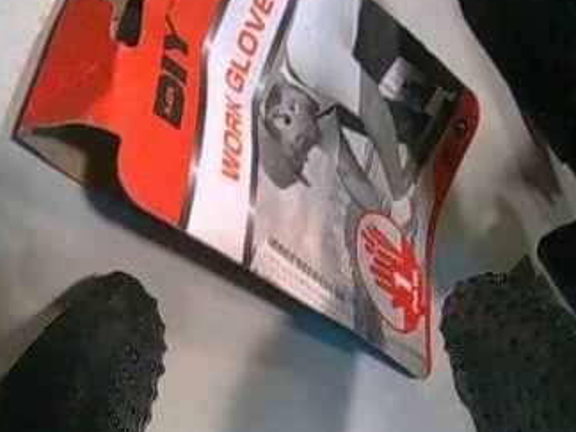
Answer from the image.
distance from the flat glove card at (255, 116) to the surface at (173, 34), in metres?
roughly 0.019 m
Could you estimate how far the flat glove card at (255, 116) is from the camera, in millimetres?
Approximately 116 mm.
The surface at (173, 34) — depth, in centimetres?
The surface at (173, 34) sits about 10.4 cm away.
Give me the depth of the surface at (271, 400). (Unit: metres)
Close to 0.114 m.
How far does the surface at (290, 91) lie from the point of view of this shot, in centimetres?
Roughly 12.5 cm.
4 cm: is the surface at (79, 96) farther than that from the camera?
Yes.
